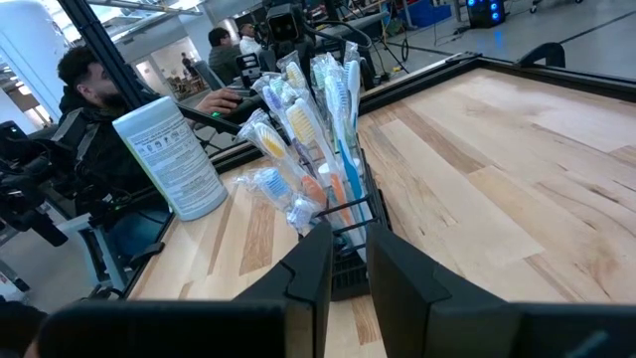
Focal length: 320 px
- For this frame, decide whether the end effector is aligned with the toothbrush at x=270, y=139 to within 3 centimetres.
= No
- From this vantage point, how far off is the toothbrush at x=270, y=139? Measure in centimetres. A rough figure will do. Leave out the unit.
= 23
